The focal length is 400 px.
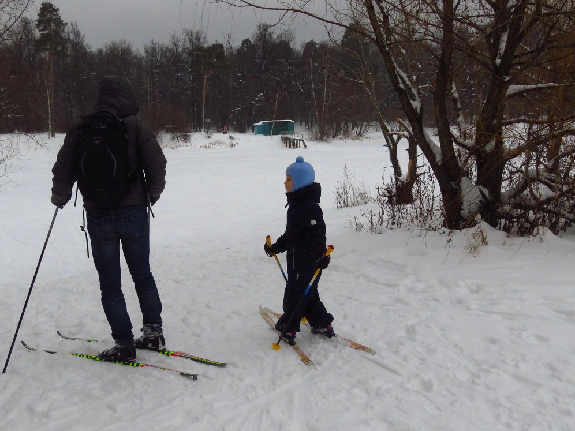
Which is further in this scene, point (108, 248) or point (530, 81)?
point (530, 81)

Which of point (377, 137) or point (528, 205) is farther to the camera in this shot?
point (377, 137)

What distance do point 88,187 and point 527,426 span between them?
3078 mm

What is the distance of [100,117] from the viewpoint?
9.24ft

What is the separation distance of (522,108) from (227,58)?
4731 cm

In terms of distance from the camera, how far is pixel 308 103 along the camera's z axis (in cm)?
4760

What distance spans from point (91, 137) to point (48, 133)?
118 feet

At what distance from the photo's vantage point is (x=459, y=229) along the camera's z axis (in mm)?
5454

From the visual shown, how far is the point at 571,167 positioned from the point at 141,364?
486cm

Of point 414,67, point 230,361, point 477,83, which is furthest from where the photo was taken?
point 414,67

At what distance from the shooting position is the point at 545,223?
16.2 ft

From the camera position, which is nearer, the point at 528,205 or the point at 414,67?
the point at 528,205

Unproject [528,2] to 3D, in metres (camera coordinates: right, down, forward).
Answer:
(2.59, -2.30, 4.32)

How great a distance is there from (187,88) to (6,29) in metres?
45.6

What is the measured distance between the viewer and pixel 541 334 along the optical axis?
9.88 ft

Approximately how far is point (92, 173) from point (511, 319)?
345cm

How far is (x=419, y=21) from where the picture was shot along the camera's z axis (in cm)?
483

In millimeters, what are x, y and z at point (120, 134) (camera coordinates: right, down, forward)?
(-1189, -577, 2838)

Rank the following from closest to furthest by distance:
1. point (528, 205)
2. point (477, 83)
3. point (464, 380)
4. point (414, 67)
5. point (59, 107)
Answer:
point (464, 380) < point (528, 205) < point (477, 83) < point (414, 67) < point (59, 107)

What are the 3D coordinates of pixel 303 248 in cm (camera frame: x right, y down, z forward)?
(13, 27, 328)

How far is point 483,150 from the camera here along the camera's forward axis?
16.4ft

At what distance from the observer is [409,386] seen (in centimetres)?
259

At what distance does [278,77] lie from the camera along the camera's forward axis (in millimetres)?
47796
